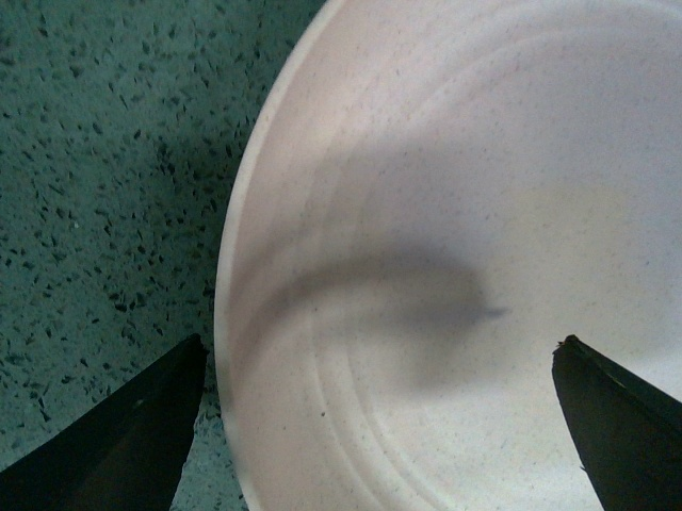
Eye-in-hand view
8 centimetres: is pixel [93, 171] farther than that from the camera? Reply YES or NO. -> YES.
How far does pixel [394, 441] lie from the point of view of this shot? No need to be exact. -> 12 centimetres.
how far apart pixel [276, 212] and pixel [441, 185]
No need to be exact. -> 5 centimetres.
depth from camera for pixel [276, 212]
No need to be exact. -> 10 centimetres.
